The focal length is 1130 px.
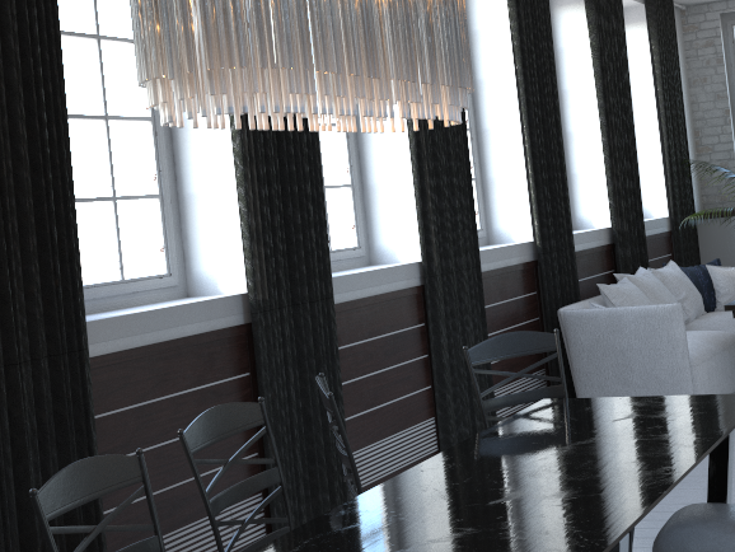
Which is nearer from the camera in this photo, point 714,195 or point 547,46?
point 547,46

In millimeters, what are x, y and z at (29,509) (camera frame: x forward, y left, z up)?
(3888, 1093, -754)

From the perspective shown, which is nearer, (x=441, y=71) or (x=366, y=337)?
(x=441, y=71)

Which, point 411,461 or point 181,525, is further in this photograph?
point 411,461

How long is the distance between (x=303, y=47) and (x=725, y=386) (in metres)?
5.87

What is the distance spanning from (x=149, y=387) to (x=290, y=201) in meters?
1.15

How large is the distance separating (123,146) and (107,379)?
1.14 metres

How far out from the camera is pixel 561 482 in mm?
3106

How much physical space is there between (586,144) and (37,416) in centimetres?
595

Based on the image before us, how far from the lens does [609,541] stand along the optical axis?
2532 mm

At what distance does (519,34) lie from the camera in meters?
7.49

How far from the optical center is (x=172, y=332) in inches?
182

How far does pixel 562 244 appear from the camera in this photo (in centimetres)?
778

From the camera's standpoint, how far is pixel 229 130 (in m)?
5.01

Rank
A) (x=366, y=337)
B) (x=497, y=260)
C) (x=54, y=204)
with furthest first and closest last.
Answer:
(x=497, y=260) > (x=366, y=337) > (x=54, y=204)

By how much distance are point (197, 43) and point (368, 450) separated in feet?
13.0

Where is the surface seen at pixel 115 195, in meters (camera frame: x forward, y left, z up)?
(4.88, 1.06, 0.35)

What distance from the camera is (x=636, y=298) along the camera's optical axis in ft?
25.2

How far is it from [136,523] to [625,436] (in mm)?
1921

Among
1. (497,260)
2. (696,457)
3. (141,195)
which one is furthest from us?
(497,260)

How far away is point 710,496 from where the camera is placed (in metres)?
3.69

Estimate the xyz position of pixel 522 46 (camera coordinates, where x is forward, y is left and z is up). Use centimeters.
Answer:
(749, -104, 155)

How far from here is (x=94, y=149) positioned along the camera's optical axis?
190 inches
